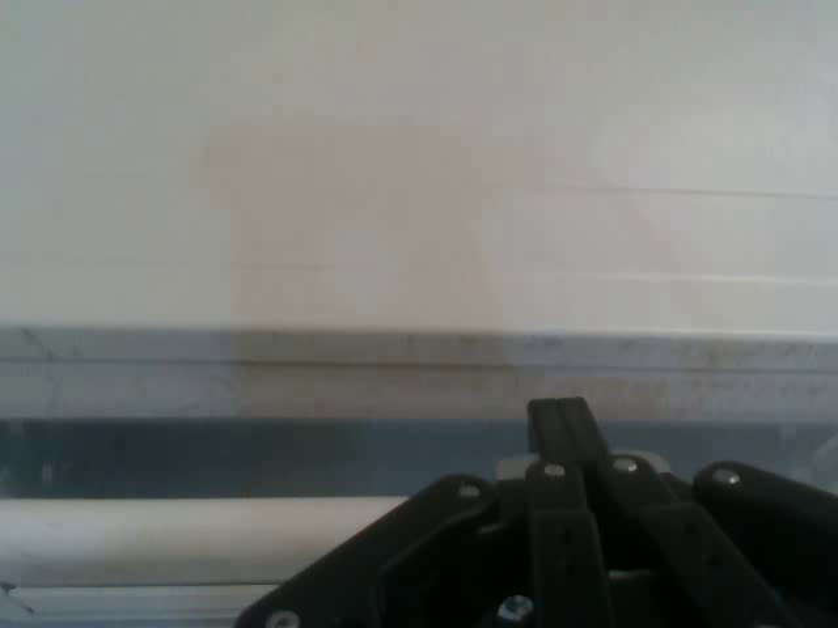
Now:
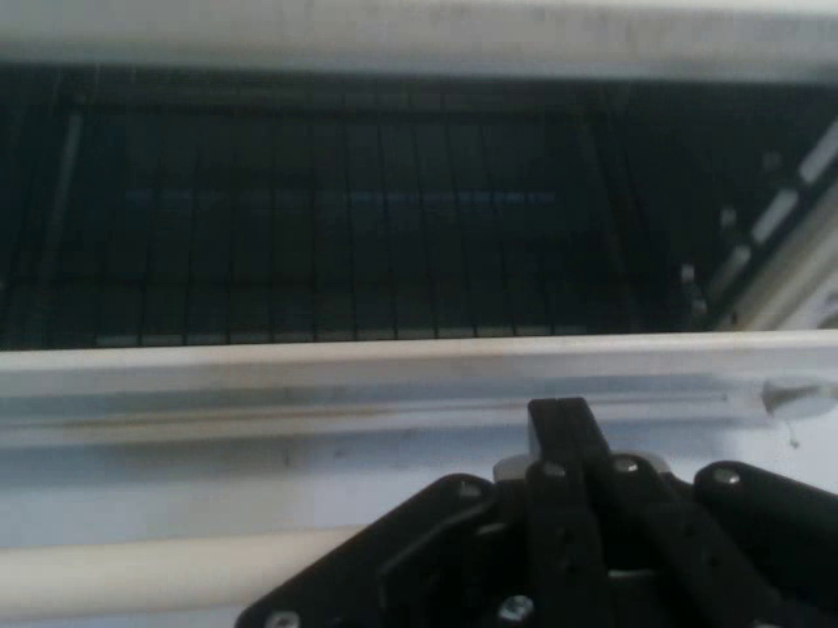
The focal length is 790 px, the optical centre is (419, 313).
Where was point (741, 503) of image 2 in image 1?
on the gripper
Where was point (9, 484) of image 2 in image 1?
out of view
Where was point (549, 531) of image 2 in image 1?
on the gripper
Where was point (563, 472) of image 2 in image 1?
on the gripper
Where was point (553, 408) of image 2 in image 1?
on the gripper
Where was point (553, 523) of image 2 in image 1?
on the gripper
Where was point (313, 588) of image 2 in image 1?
on the gripper
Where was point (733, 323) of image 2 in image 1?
hidden
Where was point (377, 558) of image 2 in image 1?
on the gripper
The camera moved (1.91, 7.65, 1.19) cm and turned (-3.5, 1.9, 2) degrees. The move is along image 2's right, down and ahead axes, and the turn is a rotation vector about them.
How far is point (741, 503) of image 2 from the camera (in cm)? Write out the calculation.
Same point in image 1: it moves with the camera, so can't triangulate
Estimated depth ≈ 13.2 cm
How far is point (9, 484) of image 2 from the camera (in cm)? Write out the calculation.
Same point in image 1: out of view, so can't triangulate
Estimated depth ≈ 34.4 cm
